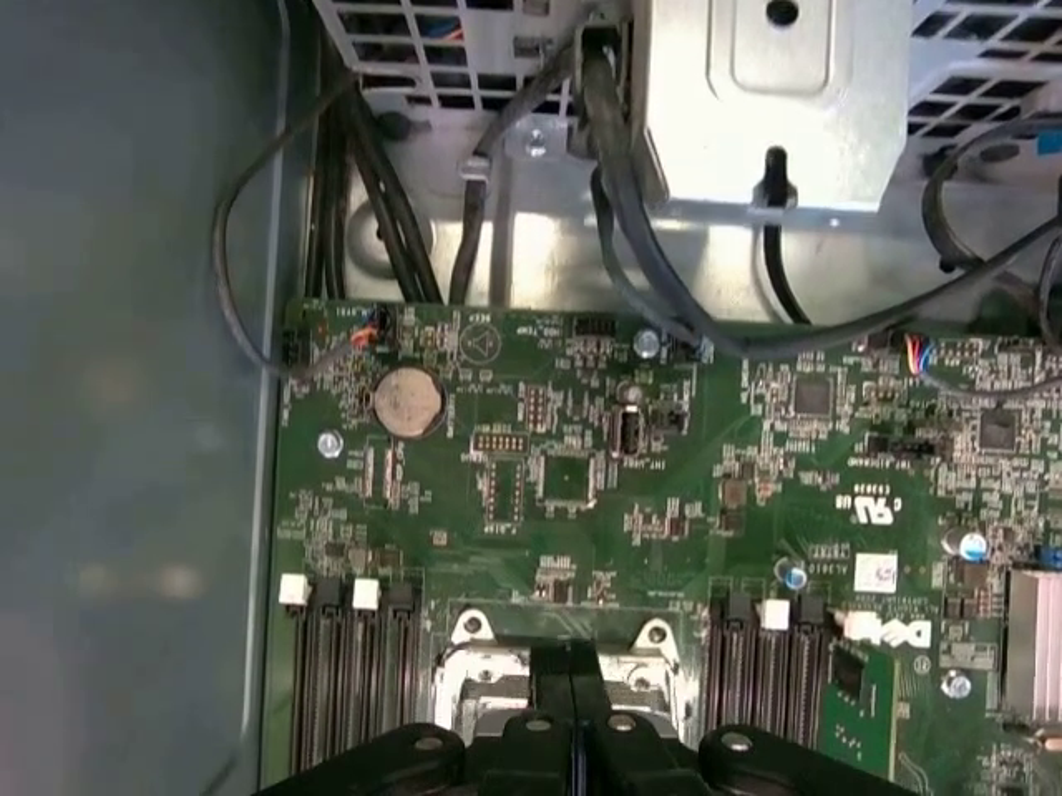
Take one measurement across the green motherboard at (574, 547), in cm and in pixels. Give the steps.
Real span ≈ 23.5 cm
Opposite edges: (273, 542), (1049, 556)
Apparent span = sqrt((1049 - 273)^2 + (556 - 542)^2) = 776 px
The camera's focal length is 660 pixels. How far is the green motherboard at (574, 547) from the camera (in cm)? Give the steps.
Depth = focal length * real span / apparent span = 660 * 23.5 / 776 = 20.0 cm
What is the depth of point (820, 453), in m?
0.20
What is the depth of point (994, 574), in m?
0.20
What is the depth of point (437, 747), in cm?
10.2
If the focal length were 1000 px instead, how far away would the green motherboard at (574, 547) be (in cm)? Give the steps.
Depth = focal length * real span / apparent span = 1000 * 23.5 / 776 = 30.3 cm
